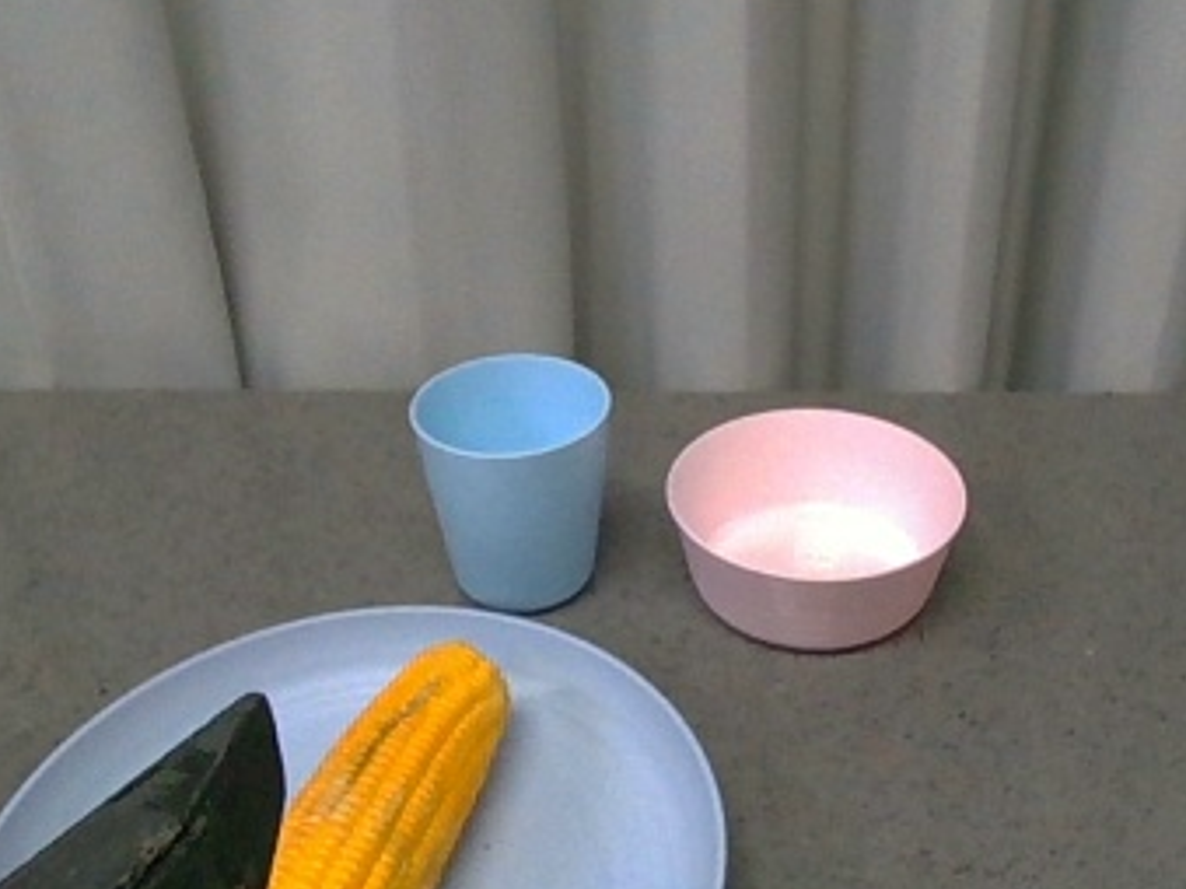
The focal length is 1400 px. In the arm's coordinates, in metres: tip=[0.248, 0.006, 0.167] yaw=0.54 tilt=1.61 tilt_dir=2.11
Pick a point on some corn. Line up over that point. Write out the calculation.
Corn: pixel (372, 824)
Where the gripper would land: below the picture
Gap right in the picture ≈ -0.108 m
Gap up in the picture ≈ 0.218 m
Picture right, in the arm's axes = (cos(yaw), sin(yaw)) = (cos(0.54), sin(0.54)) = (0.858, 0.514)
Picture up, in the arm's axes = (-sin(yaw), cos(yaw)) = (-0.514, 0.858)
Move = gap right * picture right + gap up * picture up = -0.108 * (0.858, 0.514) + 0.218 * (-0.514, 0.858) = (-0.205, 0.132) m
Target = tip + move = (0.248, 0.006) + (-0.205, 0.132) = (0.043, 0.138) m
Distance to move = sqrt((-0.205)^2 + 0.132^2) = 0.244 m
Lined up before moving (within 0.02 m)? 0.244 >= 0.02, so no
